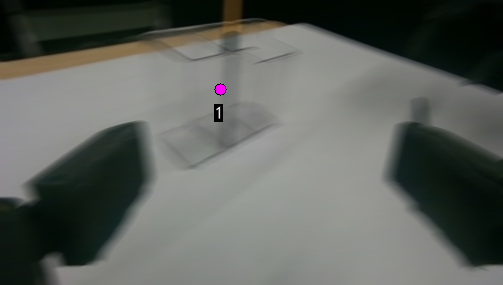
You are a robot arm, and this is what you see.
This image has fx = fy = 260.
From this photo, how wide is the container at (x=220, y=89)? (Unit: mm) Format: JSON {"result_mm": 140}
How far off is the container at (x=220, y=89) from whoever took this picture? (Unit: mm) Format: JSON {"result_mm": 200}
